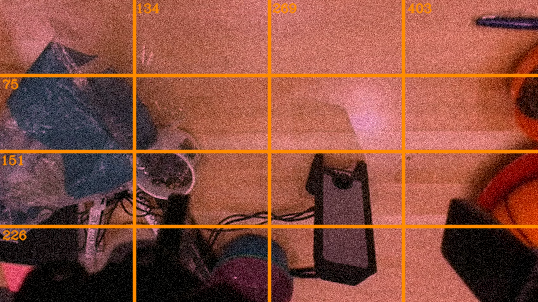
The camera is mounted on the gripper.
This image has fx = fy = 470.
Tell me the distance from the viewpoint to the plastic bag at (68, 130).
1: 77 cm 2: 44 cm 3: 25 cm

2

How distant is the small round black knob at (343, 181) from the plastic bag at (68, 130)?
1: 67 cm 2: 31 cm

2

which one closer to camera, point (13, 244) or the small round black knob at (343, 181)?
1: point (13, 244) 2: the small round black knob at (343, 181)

2

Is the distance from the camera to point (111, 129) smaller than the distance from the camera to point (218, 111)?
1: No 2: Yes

2

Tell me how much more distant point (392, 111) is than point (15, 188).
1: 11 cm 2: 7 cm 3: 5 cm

2

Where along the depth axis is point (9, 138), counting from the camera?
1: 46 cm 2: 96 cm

1

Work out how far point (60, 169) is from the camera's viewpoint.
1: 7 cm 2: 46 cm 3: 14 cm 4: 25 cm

2

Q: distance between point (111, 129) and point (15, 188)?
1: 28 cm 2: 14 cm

2

